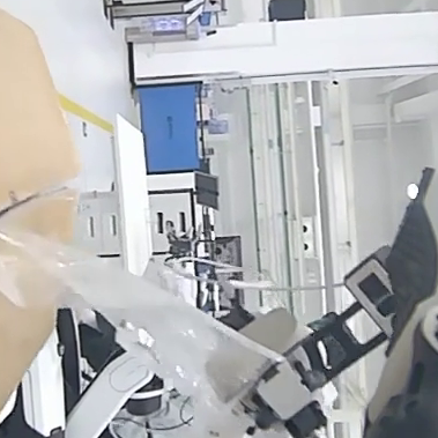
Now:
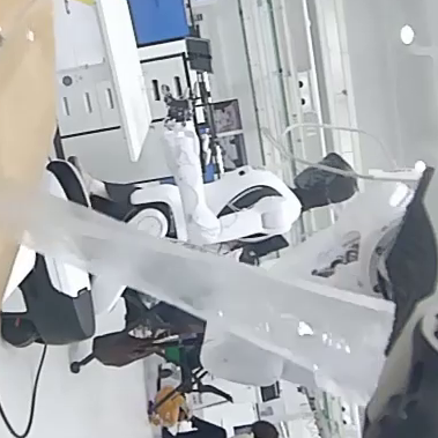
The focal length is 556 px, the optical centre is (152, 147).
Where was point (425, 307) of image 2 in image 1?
on the gripper
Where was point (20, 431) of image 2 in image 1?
out of view
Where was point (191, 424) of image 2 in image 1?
out of view
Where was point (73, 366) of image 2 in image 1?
out of view
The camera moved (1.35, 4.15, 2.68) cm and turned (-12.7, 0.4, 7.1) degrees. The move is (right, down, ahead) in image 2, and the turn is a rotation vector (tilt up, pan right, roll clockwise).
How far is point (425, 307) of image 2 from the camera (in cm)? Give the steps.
Match in image 1: it moves with the camera, so can't triangulate
Depth by eye ~ 8.6 cm
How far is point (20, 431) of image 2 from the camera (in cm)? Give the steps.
Match in image 1: out of view, so can't triangulate
Depth by eye ~ 228.6 cm
